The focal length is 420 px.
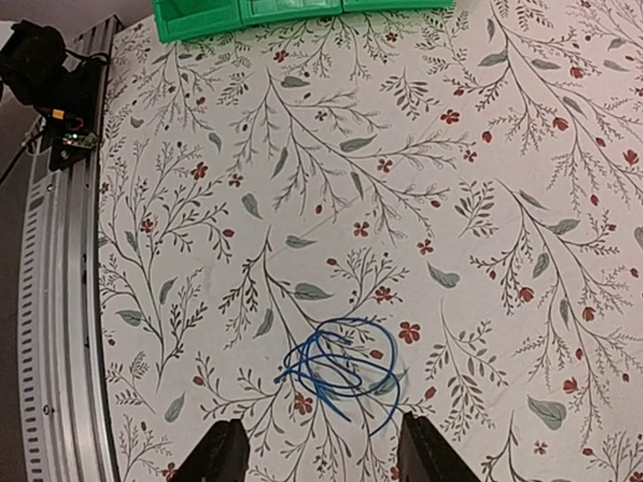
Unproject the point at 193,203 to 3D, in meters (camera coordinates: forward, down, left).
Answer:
(0.398, -0.036, 0.124)

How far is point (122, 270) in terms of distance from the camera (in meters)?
0.389

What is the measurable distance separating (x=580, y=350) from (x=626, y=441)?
8.2 centimetres

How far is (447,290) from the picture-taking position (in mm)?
310

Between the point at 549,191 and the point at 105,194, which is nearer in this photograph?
the point at 549,191

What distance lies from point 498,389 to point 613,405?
0.094 meters

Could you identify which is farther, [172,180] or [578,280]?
[172,180]

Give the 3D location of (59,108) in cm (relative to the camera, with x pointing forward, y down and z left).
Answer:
(45.7, -16.8, 34.0)

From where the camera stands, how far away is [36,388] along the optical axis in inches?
14.21

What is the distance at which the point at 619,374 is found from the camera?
0.251 metres

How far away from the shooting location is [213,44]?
19.24 inches

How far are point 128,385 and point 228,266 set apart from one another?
0.145m

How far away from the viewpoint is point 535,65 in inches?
14.37

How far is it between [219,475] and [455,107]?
367mm

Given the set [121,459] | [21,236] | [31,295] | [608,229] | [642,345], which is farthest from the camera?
[21,236]

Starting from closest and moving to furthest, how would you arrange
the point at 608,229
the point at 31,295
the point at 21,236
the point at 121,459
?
the point at 608,229, the point at 121,459, the point at 31,295, the point at 21,236

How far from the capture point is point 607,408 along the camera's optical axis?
0.804 ft

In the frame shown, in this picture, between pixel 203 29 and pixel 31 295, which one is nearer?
pixel 31 295

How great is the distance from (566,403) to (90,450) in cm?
40.5

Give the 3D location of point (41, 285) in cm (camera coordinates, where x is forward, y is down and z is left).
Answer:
(41.0, 5.4, 31.8)

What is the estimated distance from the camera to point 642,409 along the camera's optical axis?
23.6 centimetres

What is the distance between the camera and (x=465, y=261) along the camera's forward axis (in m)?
0.315

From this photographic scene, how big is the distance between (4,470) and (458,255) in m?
0.521
